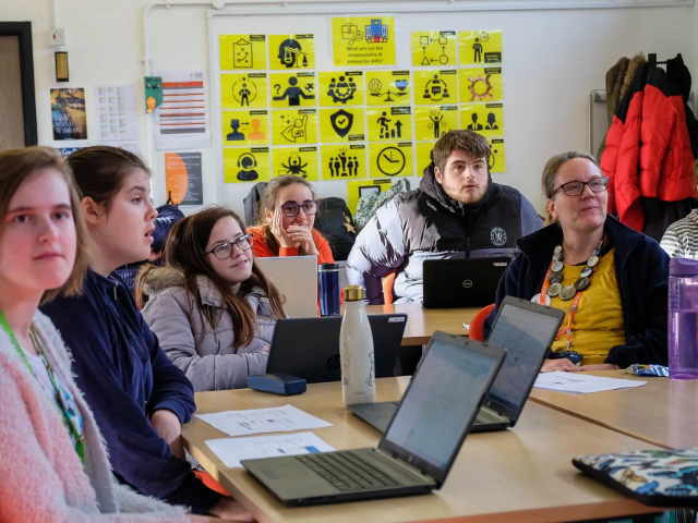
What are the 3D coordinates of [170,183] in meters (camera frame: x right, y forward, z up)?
(-1.05, 5.22, 0.46)

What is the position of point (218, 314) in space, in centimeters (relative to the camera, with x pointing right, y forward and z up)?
(-38, 258, -15)

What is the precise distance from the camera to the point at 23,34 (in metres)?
5.01

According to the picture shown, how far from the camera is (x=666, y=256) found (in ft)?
8.76

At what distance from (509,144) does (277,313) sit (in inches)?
126

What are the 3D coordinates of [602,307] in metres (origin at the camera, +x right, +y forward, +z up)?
(0.77, 2.70, -0.14)

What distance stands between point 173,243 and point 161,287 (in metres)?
0.17

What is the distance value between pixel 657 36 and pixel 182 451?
483 centimetres

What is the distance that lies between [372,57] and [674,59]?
185 centimetres

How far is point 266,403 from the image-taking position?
2.04m

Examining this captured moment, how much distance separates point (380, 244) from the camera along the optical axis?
418cm

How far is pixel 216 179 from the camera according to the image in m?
5.27

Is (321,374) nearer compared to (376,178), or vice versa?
(321,374)

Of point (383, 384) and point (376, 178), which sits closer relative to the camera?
point (383, 384)

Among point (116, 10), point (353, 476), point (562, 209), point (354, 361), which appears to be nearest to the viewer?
point (353, 476)

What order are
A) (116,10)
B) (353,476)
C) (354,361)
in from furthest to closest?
1. (116,10)
2. (354,361)
3. (353,476)

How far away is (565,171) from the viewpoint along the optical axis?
2.83m

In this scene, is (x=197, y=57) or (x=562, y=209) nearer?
(x=562, y=209)

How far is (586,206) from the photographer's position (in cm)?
273

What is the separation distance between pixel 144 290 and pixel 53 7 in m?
3.06

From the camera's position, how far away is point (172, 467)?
1.66 metres

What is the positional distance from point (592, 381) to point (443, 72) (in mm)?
3599

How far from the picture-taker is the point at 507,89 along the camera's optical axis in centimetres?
553
